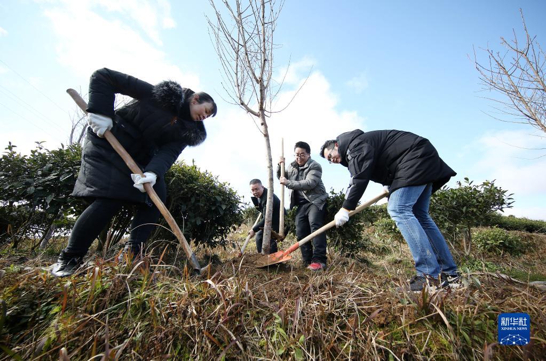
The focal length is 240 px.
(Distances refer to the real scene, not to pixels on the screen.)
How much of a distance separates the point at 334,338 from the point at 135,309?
1.22 metres

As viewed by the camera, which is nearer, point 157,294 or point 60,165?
point 157,294

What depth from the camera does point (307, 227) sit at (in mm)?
4031

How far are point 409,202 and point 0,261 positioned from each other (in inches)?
137

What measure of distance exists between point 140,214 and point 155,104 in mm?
1159

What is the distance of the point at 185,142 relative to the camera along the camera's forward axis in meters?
2.67

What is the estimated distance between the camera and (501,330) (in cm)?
136

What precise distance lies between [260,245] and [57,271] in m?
3.61

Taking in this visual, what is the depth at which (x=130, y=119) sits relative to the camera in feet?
8.07

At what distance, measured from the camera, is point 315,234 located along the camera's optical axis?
319cm

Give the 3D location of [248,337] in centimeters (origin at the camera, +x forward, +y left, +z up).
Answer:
(139, 14, -91)

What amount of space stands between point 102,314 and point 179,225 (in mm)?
2244

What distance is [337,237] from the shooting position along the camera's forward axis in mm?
4641

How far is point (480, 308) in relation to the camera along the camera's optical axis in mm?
1482

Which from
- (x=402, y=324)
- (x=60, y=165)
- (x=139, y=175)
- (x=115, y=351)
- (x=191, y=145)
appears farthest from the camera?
(x=60, y=165)

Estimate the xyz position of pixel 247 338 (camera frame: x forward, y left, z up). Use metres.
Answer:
(1.39, 0.15, -0.92)

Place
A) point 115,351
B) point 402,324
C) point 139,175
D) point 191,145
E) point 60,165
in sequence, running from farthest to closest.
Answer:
point 60,165, point 191,145, point 139,175, point 402,324, point 115,351

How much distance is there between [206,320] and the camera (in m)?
1.41

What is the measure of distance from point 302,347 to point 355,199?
1755mm

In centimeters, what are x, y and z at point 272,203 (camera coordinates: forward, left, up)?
(362, 1, -35)

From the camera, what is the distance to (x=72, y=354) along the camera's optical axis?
1187 mm

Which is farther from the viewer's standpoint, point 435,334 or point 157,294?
point 157,294
